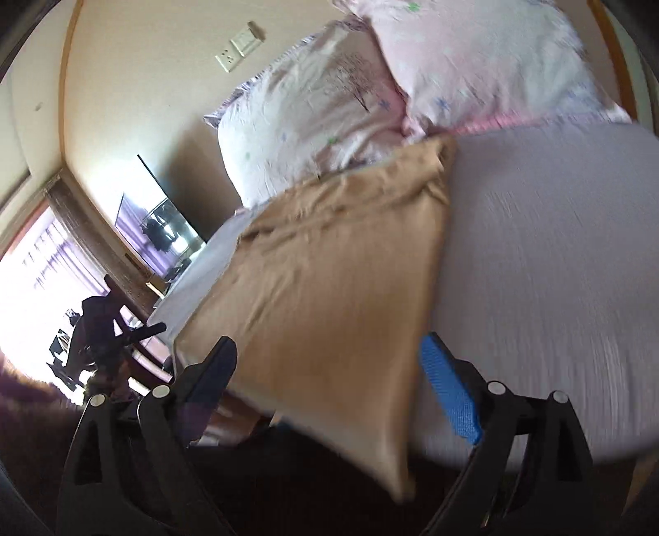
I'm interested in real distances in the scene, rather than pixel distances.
Input: How far off is point [272, 249] from point [224, 64]?
Output: That's roughly 66 cm.
Input: Compute the depth of point [298, 364] in camera coordinates.
Output: 21 cm or so.
Input: Checking: how far is point [224, 64] from my camera right now?
Output: Close to 54 cm.
Input: Relative to the camera, is point [245, 322] farther off than point [272, 249]? (Y/N)
Output: N
Input: Is point [388, 93] at less than 60 cm from the camera? (Y/N)
Output: Y
Input: What's the depth to point [263, 215]?
Output: I'd estimate 51 cm.
Input: Please tell me the depth of point [218, 374] as seen from the camera.
Output: About 9 cm.
